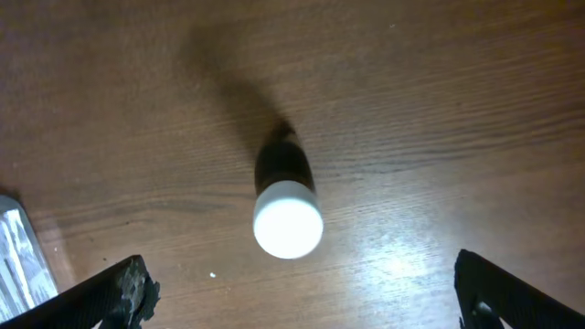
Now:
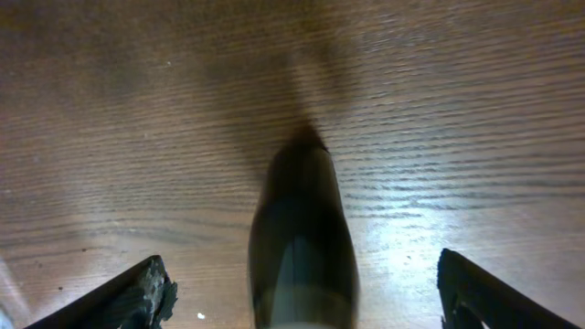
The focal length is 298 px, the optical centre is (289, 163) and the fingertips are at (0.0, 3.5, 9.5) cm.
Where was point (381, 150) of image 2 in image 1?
[332, 134]
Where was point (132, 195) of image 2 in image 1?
[166, 176]
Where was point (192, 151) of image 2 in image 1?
[209, 142]
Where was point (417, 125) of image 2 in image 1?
[352, 117]
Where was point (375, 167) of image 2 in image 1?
[330, 146]
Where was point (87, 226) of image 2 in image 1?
[131, 203]
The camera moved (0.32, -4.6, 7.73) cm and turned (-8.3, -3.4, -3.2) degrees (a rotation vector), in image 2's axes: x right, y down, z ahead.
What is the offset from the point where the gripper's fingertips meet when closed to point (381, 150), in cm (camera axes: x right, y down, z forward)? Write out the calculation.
Match in image 1: (332, 134)
Lens distortion: small
Corrected for the turn = (332, 134) rotated by (8.3, 3.4, 3.2) degrees = (354, 92)
Shift in y = 92 − 150 = -58 px
Pixels from centre = 92 − 163 = -71 px
Depth = (focal length × move down − pixels from centre × move ahead) / shift = (298 × (-4.6) − (-71) × 7.73) / (-58) = (-1370.8 − (-548.83)) / (-58) = -821.97 / (-58) = 14.2 cm
Right of the camera = (x − centre x) × depth / focal length = (381 − 289) × 14.2 / 298 = 4.4 cm
Down from the camera = (y − centre y) × depth / focal length = (150 − 163) × 14.2 / 298 = -0.6 cm
From the fingertips = (right, down, depth) − fingertips = (4.4, -0.6, 14.2) − (0.0, 3.5, 9.5) = (4.4, -4.1, 4.7) cm
Between the fingers? no
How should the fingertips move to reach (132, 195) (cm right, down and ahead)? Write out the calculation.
Match in image 1: (166, 176)
Lens distortion: small
Corrected for the turn = (166, 176) rotated by (8.3, 3.4, 3.2) degrees = (186, 127)
Shift in y = 127 − 195 = -68 px
Pixels from centre = 127 − 163 = -36 px
Depth = (focal length × move down − pixels from centre × move ahead) / shift = (298 × (-4.6) − (-36) × 7.73) / (-68) = (-1370.8 − (-278.28)) / (-68) = -1092.52 / (-68) = 16.1 cm
Right of the camera ≈ -8.7 cm
Down from the camera ≈ 1.7 cm
From the fingertips = (right, down, depth) − fingertips = (-8.7, 1.7, 16.1) − (0.0, 3.5, 9.5) = (-8.7, -1.8, 6.6) cm
Between the fingers? no
